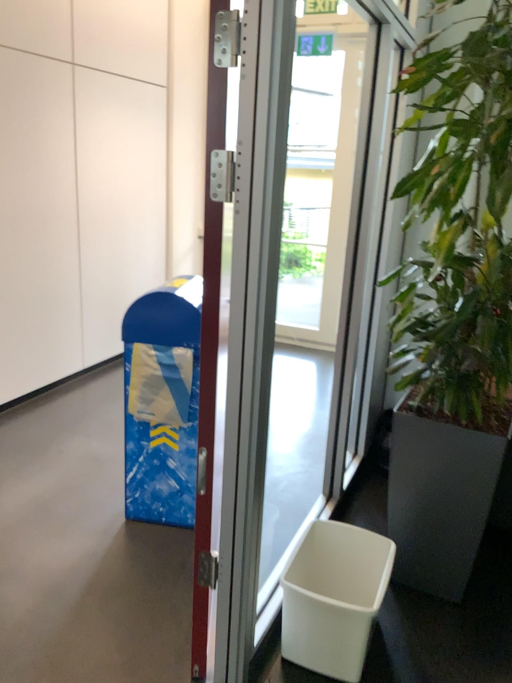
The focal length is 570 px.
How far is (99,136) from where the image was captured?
398cm

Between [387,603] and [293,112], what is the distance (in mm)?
3313

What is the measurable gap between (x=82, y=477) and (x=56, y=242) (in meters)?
1.64

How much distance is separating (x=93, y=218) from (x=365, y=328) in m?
2.39

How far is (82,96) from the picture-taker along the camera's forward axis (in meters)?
3.79

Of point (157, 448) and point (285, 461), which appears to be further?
point (285, 461)

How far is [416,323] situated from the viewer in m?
2.05

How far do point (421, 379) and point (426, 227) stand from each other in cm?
78

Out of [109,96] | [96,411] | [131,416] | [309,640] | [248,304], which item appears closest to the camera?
[248,304]

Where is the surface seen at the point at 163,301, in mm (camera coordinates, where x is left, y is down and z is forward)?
(382, -134, 2369)

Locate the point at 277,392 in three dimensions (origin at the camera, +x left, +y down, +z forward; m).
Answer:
(-0.12, 0.30, 3.00)

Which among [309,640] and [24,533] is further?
[24,533]

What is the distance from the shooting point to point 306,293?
2.56 metres

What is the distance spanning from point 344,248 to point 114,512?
1.58 m

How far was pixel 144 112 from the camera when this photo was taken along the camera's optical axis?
443 cm

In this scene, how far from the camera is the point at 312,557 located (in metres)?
2.17

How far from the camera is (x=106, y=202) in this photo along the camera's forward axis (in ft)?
13.7

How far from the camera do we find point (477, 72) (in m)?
1.82

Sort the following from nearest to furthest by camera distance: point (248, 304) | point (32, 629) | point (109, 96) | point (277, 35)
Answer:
point (277, 35) < point (248, 304) < point (32, 629) < point (109, 96)

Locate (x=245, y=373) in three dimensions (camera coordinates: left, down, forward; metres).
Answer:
(0.03, 0.10, 1.50)

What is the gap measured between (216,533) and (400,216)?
1761mm

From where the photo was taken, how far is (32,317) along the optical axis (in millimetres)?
3678
